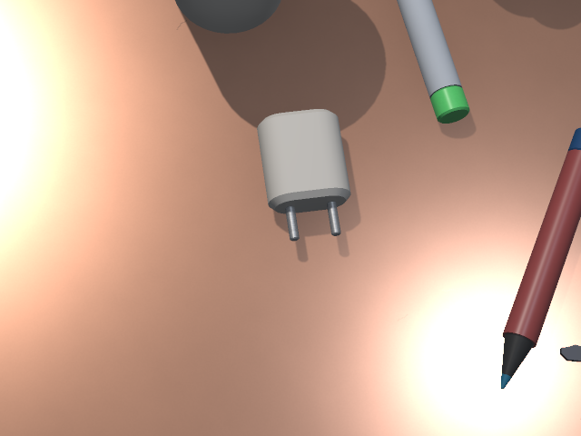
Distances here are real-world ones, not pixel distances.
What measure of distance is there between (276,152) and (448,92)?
87 mm

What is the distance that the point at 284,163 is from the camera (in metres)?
0.623

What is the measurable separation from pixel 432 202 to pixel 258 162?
8.3 centimetres

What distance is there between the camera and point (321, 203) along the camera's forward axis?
62.9 centimetres

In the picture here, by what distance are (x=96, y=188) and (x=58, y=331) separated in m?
0.070

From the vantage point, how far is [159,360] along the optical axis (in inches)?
24.11

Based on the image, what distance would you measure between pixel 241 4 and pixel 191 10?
0.031m

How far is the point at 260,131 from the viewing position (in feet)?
2.086

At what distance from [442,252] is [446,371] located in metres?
0.056

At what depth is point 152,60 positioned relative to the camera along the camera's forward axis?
0.663 m

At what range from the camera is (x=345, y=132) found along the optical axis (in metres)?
0.655

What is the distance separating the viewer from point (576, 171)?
0.636 m

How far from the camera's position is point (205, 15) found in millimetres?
653

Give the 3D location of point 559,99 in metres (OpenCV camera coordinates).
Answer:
(0.129, -0.057, 0.666)

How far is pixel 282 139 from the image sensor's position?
0.627 meters

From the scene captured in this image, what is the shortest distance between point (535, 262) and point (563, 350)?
1.60 inches

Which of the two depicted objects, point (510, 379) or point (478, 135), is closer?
point (510, 379)

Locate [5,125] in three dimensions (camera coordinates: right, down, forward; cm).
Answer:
(-13.3, -4.3, 64.8)

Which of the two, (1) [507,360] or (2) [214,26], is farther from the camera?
(2) [214,26]

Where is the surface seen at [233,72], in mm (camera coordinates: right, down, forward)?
(-27, -70, 663)
